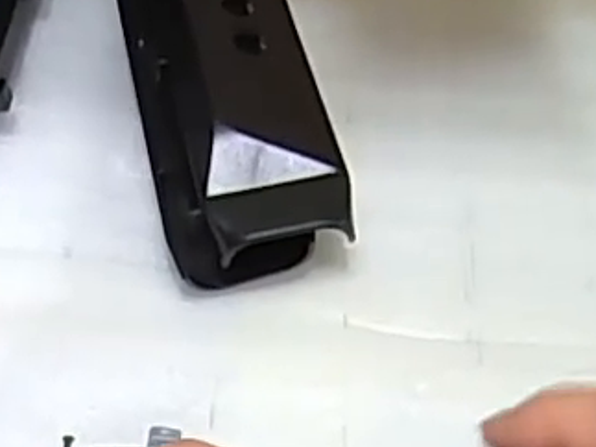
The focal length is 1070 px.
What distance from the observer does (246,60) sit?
1.284 feet

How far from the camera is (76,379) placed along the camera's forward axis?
1.119 feet

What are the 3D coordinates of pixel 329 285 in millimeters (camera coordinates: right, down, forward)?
(11, 21, 374)

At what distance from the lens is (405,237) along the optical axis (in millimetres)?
389

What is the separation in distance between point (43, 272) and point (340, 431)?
0.11 m

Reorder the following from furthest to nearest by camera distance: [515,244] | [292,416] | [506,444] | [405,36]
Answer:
1. [405,36]
2. [515,244]
3. [292,416]
4. [506,444]

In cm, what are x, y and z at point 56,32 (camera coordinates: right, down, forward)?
(-10.1, -8.0, 43.9)

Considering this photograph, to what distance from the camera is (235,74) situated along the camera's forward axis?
0.38 m

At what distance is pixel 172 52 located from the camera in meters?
0.40

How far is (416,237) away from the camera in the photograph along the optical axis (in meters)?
0.39

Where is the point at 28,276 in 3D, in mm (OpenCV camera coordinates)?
(-92, 18, 364)

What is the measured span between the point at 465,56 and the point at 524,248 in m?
0.10

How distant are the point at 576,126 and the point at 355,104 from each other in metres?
0.09

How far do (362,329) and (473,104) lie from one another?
0.383 feet

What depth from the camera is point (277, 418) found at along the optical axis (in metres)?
0.34

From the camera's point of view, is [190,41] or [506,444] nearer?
[506,444]

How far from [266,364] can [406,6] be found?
0.616ft

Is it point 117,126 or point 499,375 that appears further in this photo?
point 117,126

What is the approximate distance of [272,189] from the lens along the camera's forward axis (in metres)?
0.36

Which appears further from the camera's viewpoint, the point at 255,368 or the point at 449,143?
the point at 449,143

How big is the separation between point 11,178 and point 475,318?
172 mm

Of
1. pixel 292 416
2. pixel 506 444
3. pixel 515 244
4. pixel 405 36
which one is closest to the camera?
pixel 506 444

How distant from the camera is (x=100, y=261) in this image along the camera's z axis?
1.214ft
